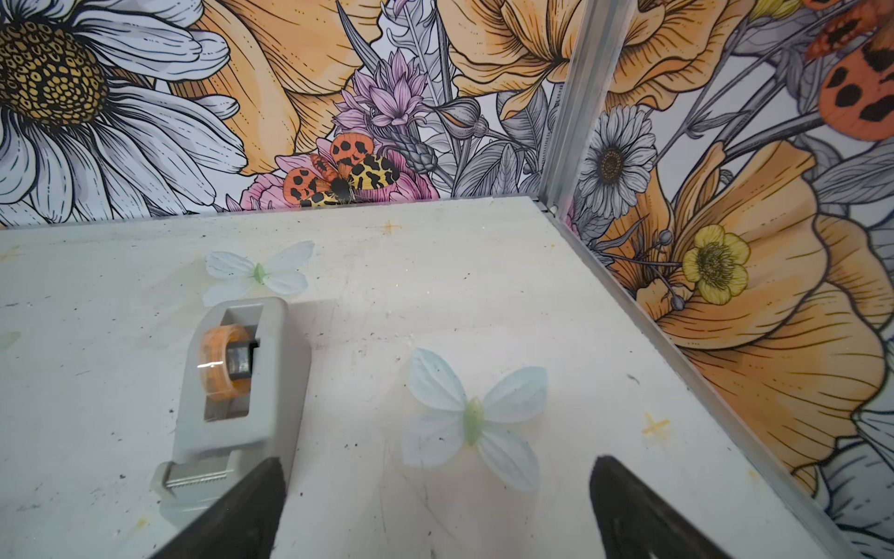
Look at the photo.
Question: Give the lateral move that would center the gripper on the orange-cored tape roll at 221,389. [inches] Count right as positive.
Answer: -4.6

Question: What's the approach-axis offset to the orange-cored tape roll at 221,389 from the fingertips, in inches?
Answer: 2.8

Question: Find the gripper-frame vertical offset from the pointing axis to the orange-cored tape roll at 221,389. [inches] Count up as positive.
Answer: -1.2

